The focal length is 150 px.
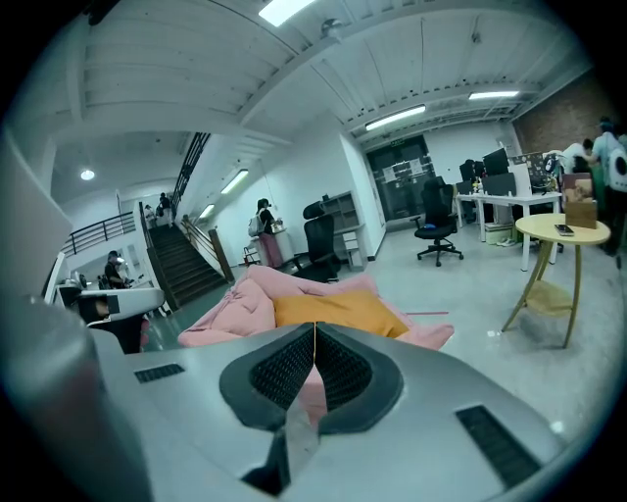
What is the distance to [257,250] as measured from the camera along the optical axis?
3456 millimetres

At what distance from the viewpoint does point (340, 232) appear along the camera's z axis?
2.324 metres

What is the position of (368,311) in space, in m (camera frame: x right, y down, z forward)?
(0.212, 0.232, 0.539)

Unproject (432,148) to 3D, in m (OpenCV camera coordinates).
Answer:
(3.319, -2.918, 3.015)

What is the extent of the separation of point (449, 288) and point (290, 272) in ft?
7.264

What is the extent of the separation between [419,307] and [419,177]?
166.31 inches

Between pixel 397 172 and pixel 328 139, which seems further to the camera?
pixel 397 172

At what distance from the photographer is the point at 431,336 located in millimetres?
312

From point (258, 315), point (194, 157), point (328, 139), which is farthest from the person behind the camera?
point (194, 157)

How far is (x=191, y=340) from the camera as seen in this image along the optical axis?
20.1 centimetres

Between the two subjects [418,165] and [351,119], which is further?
[418,165]

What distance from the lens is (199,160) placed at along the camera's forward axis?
92.41 inches

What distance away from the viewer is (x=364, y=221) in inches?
94.17

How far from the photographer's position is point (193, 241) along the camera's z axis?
397.1 centimetres

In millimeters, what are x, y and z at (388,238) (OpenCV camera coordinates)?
(1896, -341, 3581)

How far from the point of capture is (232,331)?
32.4 cm

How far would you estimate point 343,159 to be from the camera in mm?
2266

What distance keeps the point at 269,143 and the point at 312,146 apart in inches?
38.08

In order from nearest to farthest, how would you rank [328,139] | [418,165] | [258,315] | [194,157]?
[258,315] → [328,139] → [194,157] → [418,165]

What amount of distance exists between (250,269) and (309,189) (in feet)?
7.970

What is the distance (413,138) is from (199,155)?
18.936 feet

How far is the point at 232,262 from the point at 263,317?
576.7 cm

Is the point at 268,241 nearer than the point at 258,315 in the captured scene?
No
